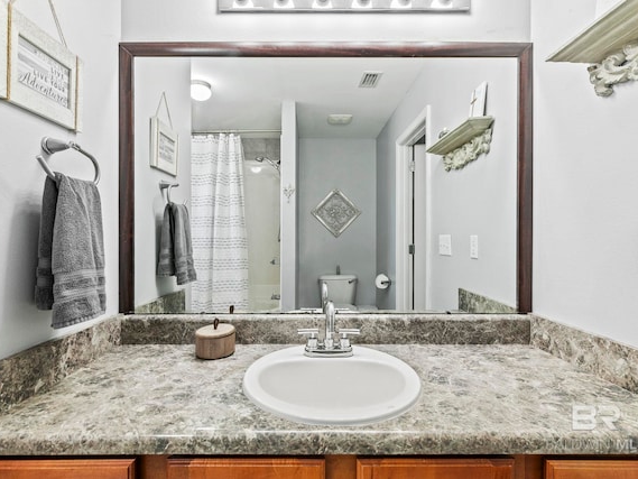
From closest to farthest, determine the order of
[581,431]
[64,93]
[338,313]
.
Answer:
[581,431] < [64,93] < [338,313]

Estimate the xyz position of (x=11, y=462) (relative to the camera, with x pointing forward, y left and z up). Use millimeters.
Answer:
(741, 594, -432)

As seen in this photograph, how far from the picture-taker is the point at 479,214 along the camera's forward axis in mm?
1406

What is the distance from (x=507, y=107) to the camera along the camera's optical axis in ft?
4.41

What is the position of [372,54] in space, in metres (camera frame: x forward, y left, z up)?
(1.35, -0.19, 0.66)

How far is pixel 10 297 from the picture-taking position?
869 mm

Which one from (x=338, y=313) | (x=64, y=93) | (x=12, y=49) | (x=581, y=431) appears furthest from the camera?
(x=338, y=313)

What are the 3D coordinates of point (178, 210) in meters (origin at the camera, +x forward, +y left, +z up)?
(1.40, 0.51, 0.11)

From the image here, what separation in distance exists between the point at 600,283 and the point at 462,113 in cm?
75

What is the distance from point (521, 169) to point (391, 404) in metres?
0.96

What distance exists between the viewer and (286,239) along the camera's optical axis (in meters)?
1.40

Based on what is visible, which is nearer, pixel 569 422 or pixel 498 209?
pixel 569 422

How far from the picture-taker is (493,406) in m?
0.83

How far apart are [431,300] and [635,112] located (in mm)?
815

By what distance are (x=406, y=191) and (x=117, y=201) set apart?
1055mm

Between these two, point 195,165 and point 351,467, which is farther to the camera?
point 195,165

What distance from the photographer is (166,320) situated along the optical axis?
134 centimetres

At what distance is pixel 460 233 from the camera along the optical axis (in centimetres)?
142

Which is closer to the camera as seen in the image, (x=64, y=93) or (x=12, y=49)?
(x=12, y=49)

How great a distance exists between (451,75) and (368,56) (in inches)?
12.3

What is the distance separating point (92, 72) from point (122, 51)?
0.21 m

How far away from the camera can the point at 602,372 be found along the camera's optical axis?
0.98 m

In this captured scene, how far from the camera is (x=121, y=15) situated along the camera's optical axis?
4.47 feet
